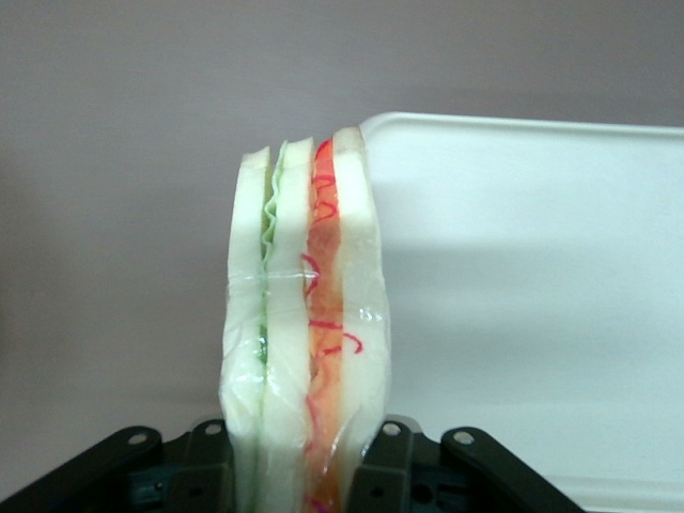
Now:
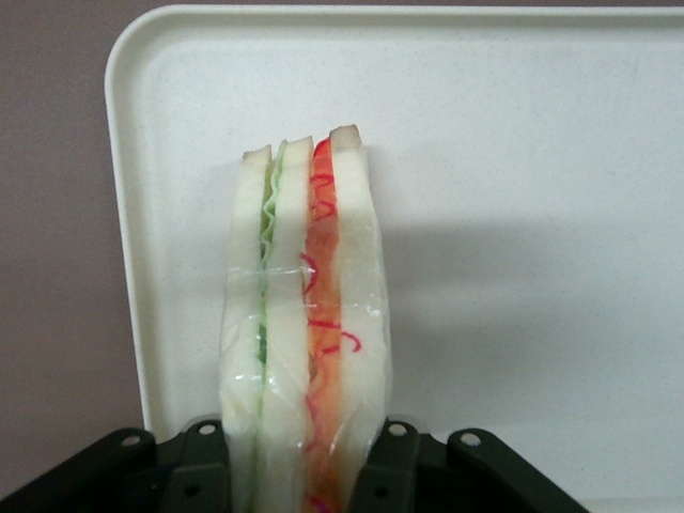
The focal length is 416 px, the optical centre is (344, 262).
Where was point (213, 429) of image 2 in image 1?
on the gripper
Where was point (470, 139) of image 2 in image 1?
[584, 208]
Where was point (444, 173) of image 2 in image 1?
[562, 230]
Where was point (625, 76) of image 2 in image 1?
out of view
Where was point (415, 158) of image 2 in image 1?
[543, 219]
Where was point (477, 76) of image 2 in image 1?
[593, 165]
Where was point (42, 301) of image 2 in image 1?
hidden
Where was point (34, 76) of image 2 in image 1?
hidden
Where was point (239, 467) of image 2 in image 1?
on the gripper
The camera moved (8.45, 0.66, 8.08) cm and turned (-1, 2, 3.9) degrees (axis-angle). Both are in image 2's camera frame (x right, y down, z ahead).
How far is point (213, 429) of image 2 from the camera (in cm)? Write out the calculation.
Match in image 1: it moves with the camera, so can't triangulate
Depth ≈ 11.8 cm
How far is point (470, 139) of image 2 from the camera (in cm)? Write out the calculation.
Match in image 1: (584, 208)
Lens distortion: small
With the camera's turn undone = (584, 208) rotated by (1, -2, -3.9) degrees = (561, 186)
Shift in x = 561 - 470 = 91 px
Pixels from centre = 561 - 344 = 217 px
Depth = (focal length · move right - pixels from centre · move ahead) / shift = (416 · 8.45 - 217 · 8.08) / 91 = (3515.2 - 1753.36) / 91 = 1761.84 / 91 = 19.4 cm
